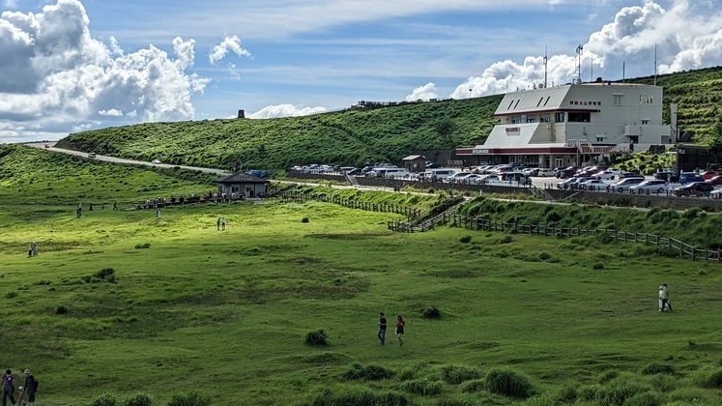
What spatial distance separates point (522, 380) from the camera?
27.0 metres

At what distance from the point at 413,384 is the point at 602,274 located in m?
25.6

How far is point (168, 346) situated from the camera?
34.9 m

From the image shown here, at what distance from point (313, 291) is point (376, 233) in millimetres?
30244

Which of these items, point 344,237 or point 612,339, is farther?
point 344,237

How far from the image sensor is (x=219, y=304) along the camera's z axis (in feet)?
144

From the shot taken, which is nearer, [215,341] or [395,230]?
[215,341]

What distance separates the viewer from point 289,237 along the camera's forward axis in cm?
7452

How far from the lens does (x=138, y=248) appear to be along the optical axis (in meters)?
67.4

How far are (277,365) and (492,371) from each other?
8.33m

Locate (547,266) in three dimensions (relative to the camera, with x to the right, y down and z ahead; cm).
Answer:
(1169, 397, 5386)

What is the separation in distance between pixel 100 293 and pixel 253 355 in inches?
627

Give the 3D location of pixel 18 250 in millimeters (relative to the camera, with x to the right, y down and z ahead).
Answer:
(-27462, 3842, 68575)

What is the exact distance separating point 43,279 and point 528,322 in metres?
29.0

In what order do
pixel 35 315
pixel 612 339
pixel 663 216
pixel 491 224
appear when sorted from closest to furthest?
pixel 612 339 → pixel 35 315 → pixel 663 216 → pixel 491 224

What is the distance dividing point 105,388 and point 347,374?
325 inches

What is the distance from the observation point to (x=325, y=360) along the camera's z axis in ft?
105

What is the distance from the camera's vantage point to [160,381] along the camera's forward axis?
1179 inches

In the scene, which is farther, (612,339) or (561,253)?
(561,253)

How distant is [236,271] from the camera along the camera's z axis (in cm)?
5436

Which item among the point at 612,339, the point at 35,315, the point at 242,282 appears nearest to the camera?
the point at 612,339

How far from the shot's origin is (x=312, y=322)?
129 feet

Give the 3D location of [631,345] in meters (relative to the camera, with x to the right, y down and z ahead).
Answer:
(10.09, 5.32, 32.11)
